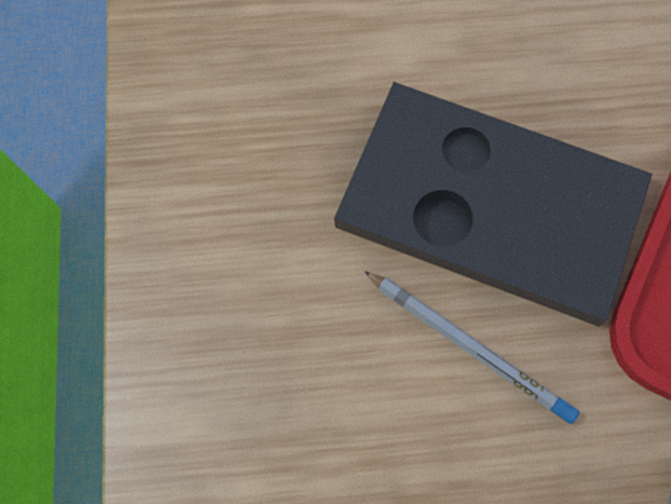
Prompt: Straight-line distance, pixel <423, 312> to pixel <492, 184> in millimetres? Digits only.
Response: 83

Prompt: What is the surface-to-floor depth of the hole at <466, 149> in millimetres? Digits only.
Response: 8

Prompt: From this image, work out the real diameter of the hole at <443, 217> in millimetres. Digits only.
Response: 33

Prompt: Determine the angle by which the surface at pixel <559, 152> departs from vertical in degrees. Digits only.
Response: 90

